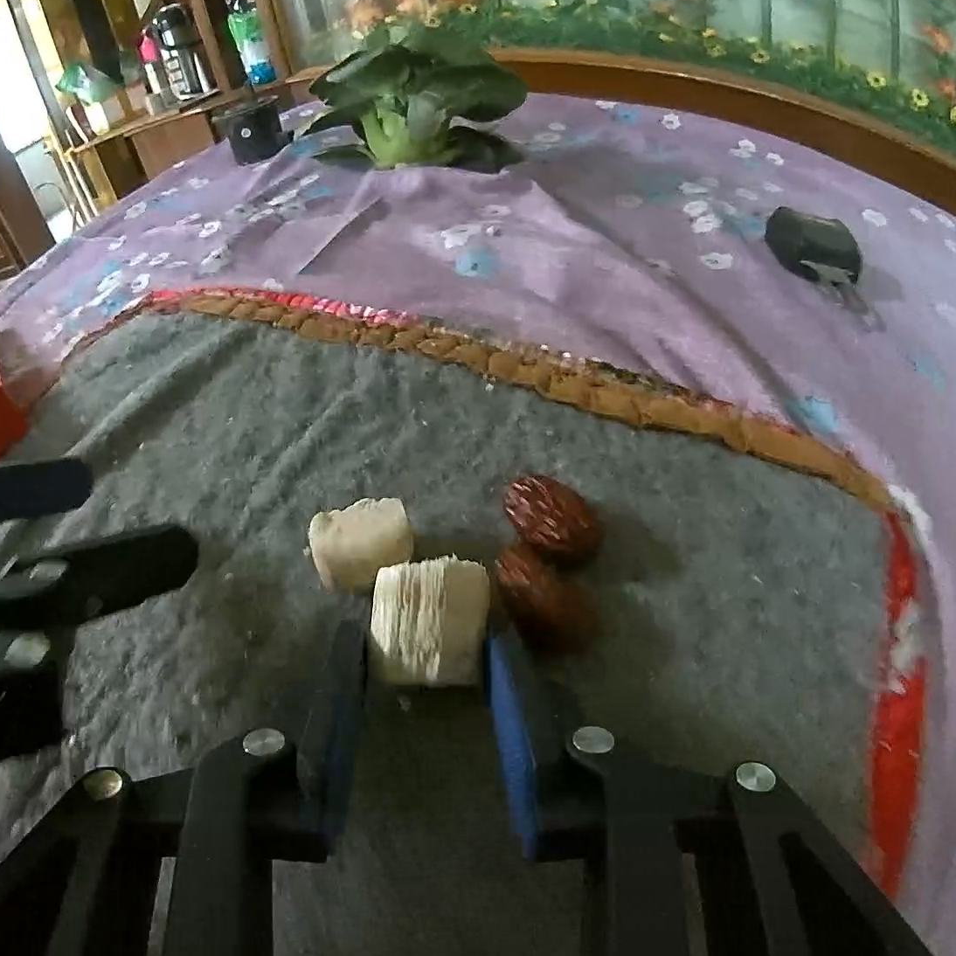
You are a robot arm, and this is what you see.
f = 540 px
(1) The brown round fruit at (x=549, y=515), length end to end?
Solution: Approximately 0.030 meters
